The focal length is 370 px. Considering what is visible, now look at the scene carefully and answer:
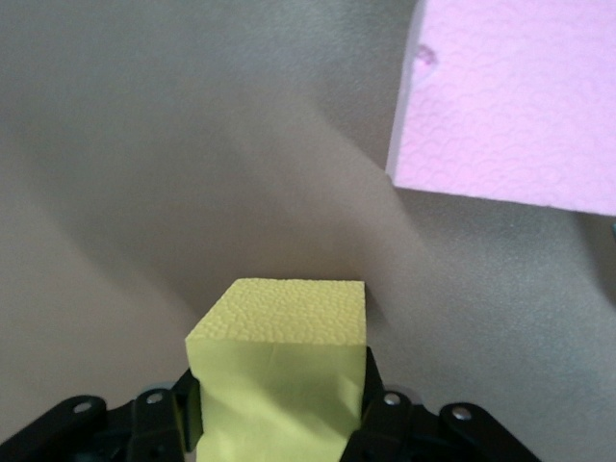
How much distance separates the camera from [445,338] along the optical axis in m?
0.171

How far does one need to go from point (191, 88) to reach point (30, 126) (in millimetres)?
89

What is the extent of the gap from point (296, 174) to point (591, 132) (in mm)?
108

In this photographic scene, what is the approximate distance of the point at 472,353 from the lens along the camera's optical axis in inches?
6.72

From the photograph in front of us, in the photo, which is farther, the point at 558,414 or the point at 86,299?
the point at 86,299

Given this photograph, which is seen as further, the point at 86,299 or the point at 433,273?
the point at 86,299

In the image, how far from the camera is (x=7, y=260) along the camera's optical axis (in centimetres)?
20.4

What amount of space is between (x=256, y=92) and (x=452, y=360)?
151mm

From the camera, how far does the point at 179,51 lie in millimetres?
166

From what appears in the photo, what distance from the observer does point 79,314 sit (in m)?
0.203

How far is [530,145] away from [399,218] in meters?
0.073

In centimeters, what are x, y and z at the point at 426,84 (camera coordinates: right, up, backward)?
(3.0, 3.9, -9.6)

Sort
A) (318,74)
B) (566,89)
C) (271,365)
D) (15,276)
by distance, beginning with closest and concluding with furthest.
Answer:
(566,89) < (271,365) < (318,74) < (15,276)

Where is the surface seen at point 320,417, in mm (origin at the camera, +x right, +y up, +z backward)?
(3, -60, -123)

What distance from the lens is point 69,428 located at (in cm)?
9.7

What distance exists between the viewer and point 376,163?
16.1 cm

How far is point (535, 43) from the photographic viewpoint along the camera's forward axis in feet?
0.295
